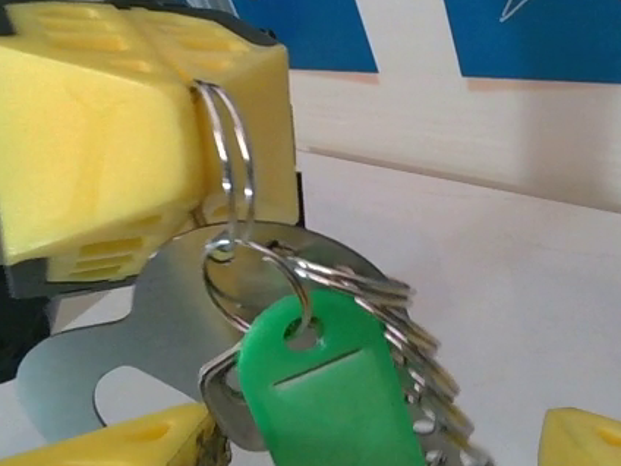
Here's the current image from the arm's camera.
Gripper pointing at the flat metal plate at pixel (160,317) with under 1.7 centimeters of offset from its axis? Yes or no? no
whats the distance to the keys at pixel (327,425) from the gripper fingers 0.009 meters
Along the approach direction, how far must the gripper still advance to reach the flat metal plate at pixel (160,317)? 0.014 meters
